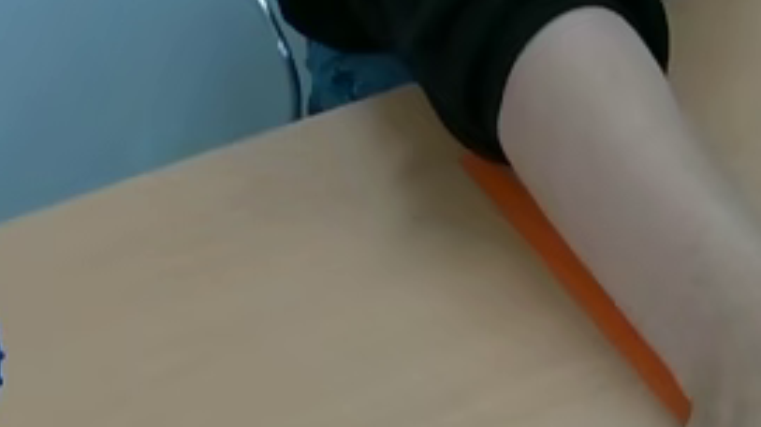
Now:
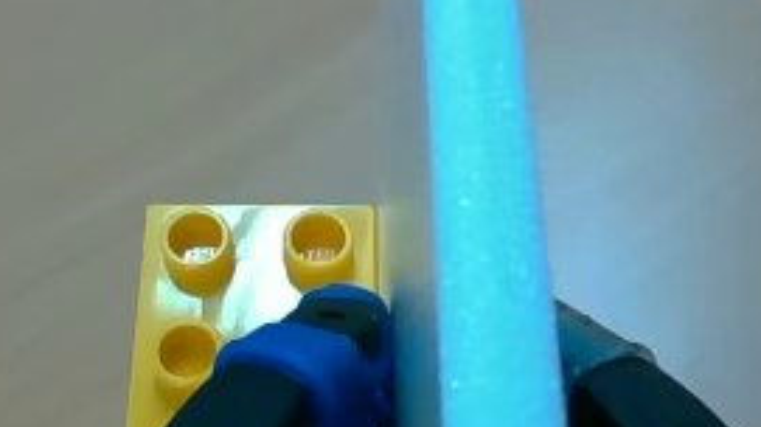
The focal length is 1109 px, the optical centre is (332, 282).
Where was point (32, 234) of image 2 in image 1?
out of view
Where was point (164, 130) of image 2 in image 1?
out of view
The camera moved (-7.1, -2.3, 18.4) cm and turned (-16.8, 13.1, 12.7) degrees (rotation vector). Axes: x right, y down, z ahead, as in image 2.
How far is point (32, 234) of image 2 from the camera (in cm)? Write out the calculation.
Same point in image 1: out of view, so can't triangulate
Estimated depth ≈ 24.5 cm
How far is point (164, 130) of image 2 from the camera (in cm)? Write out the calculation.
Same point in image 1: out of view, so can't triangulate
Estimated depth ≈ 25.4 cm
